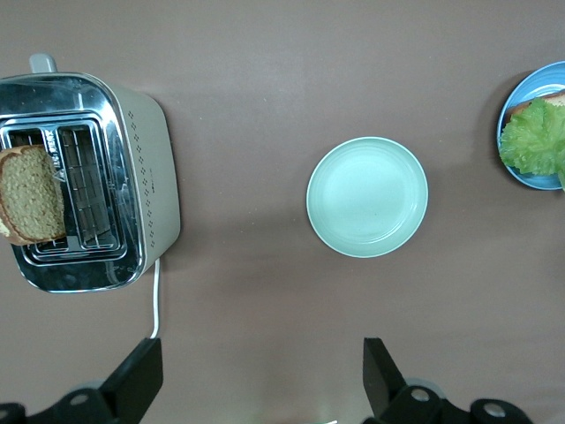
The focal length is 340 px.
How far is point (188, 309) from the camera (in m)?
0.61
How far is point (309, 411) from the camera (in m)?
0.66
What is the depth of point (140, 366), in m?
0.13
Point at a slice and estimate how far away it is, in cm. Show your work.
Position in the image: (32, 218)
Endpoints: (26, 146), (33, 243)
Size in pixels = √((33 - 26)² + (243 - 146)²) = 97 px
Actual size ≈ 10.5 cm
Depth = focal length · actual size / size in pixels = 340 · 10.5 / 97 = 36.8 cm
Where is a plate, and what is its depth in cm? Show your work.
Position in the image: (367, 187)
Endpoints: (306, 197), (427, 197)
Size in pixels = 427 - 306 = 121 px
Actual size ≈ 19.9 cm
Depth = focal length · actual size / size in pixels = 340 · 19.9 / 121 = 55.9 cm
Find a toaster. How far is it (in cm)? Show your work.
Position in the image: (102, 132)
Endpoints: (77, 73), (103, 289)
Size in pixels = √((103 - 77)² + (289 - 73)²) = 218 px
Actual size ≈ 24.3 cm
Depth = focal length · actual size / size in pixels = 340 · 24.3 / 218 = 37.9 cm
